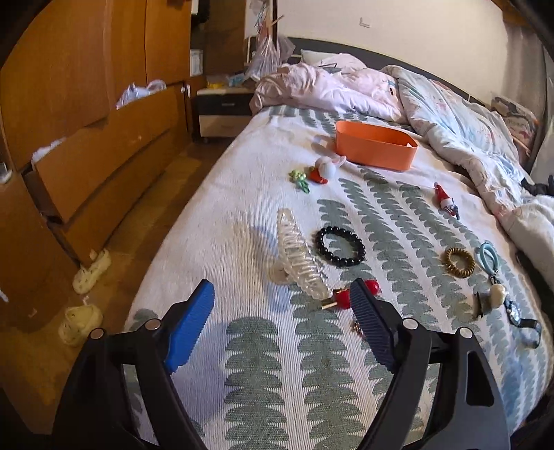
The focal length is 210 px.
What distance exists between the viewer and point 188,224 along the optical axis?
0.933ft

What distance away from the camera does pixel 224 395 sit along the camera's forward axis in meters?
0.12

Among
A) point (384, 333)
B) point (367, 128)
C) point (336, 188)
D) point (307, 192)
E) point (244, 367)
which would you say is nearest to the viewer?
point (384, 333)

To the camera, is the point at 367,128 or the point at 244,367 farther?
the point at 367,128

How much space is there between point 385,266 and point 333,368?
0.480ft

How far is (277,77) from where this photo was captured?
31.20 inches

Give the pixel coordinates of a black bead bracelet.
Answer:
[341, 246]

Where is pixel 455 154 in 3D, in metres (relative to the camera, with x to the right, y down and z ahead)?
(0.586, -0.236, 0.494)

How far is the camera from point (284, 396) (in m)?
0.13

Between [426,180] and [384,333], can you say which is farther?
[426,180]

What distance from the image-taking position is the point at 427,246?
0.26 metres

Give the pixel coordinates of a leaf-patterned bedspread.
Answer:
[257, 363]

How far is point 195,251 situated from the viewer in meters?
0.24

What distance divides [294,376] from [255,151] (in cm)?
42.3

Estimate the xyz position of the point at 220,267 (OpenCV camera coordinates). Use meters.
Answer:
(-0.063, 0.045, 0.224)

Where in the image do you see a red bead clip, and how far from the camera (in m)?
(342, 297), 0.189 m

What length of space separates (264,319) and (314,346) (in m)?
0.05

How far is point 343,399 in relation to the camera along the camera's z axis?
4.99 inches

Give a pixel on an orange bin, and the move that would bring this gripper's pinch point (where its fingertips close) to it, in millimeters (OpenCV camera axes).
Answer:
(375,143), offset (205, -207, 262)

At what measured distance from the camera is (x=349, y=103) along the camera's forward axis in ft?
2.47

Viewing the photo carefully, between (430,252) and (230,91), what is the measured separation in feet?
4.78
